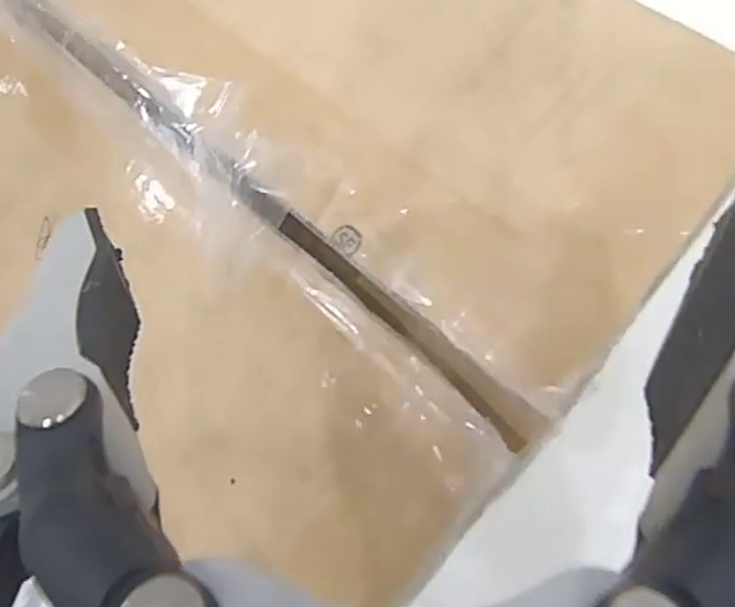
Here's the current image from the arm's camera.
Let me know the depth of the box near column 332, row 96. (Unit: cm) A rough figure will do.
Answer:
I'd say 21 centimetres.
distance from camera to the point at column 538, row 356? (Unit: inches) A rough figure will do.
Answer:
Somewhere near 7 inches.
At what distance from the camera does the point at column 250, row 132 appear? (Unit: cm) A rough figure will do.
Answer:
21 centimetres.
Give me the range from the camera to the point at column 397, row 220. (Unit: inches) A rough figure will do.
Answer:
Its depth is about 8 inches.
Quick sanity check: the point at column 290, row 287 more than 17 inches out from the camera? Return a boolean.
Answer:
False
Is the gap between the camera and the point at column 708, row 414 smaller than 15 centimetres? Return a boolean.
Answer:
True
